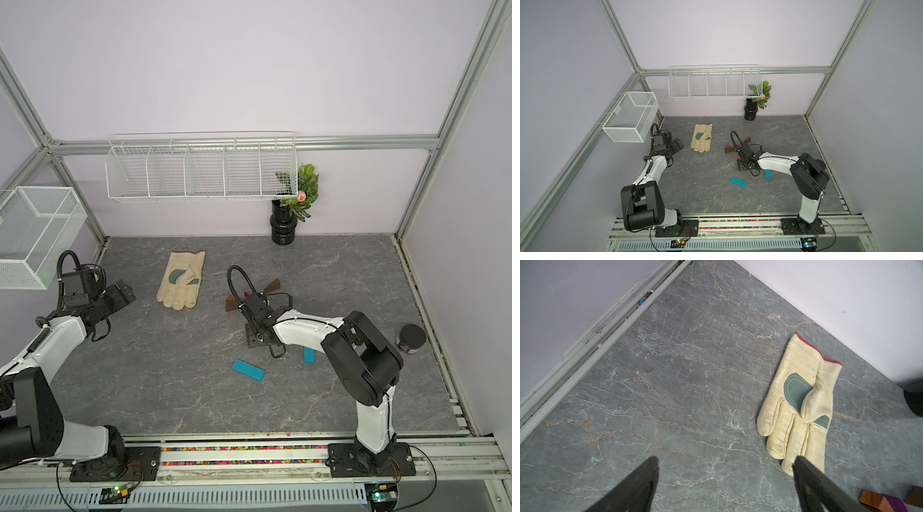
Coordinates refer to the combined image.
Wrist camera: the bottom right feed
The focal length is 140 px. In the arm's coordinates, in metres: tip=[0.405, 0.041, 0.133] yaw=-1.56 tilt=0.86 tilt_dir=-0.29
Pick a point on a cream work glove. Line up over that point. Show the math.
Cream work glove: pixel (801, 401)
Spot straight below the gripper: (697, 450)
Error right in the picture ~ 0.189 m
Error up in the picture ~ 0.074 m
Picture right, in the arm's axes = (cos(yaw), sin(yaw)) = (cos(-1.56), sin(-1.56)) = (0.011, -1.000)
Picture up, in the arm's axes = (-sin(yaw), cos(yaw)) = (1.000, 0.011)
Move = error right * picture right + error up * picture up = 0.189 * (0.011, -1.000) + 0.074 * (1.000, 0.011) = (0.076, -0.188) m
Goal = tip + move = (0.405, 0.041) + (0.076, -0.188) = (0.481, -0.147) m
Length of the move = sqrt(0.076**2 + (-0.188)**2) = 0.203 m
Lined up already (within 0.02 m)? 0.203 >= 0.02, so no
